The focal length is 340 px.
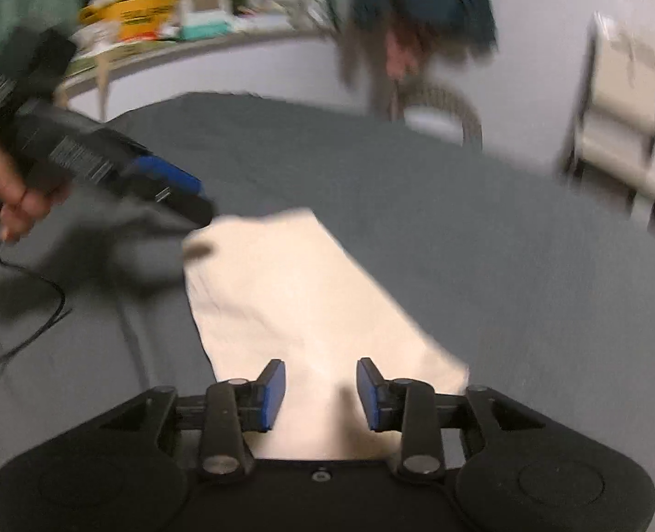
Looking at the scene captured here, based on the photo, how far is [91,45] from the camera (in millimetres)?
591

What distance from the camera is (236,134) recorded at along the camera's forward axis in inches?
18.83

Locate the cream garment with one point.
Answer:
[302,298]

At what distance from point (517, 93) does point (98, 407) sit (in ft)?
5.47

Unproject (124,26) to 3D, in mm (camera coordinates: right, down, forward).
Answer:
(-653, -797, 758)

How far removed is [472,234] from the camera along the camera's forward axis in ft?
0.96

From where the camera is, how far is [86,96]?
0.59 m

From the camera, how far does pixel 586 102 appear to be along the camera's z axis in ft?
3.09

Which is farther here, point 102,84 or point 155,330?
point 102,84

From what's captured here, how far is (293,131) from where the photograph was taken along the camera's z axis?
1.581ft

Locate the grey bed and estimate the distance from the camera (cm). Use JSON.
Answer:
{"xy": [500, 266], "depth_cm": 26.1}

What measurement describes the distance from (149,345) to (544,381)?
0.856 ft

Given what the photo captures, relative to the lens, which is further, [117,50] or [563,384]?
[117,50]

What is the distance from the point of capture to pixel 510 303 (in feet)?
0.75

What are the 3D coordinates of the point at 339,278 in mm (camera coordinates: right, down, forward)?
(8, 9, 239)

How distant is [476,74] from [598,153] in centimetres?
70.8

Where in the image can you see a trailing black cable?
(46, 327)

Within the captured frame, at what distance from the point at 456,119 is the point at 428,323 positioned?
1508 millimetres

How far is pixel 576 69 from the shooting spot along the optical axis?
956 millimetres

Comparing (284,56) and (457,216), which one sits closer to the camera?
(457,216)
